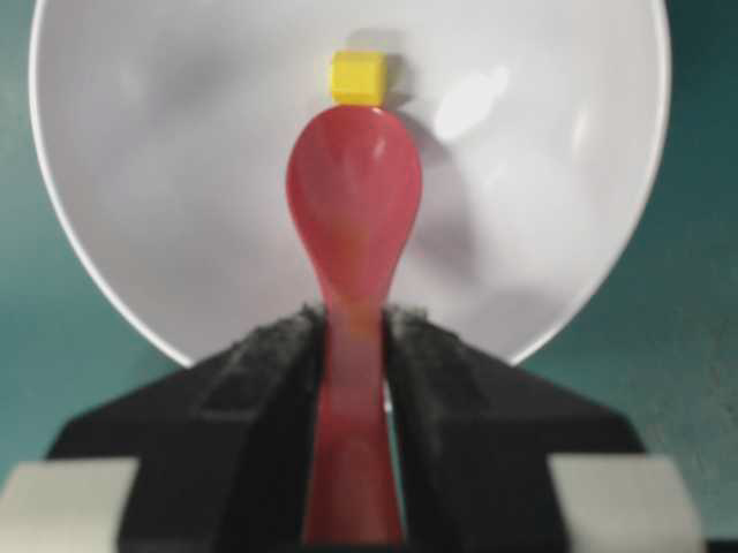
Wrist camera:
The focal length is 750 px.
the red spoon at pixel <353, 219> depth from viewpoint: 173 mm
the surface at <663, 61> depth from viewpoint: 151 mm
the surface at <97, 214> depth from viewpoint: 189 mm
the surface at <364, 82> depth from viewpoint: 203 mm
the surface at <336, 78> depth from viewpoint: 204 mm
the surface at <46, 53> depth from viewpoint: 176 mm
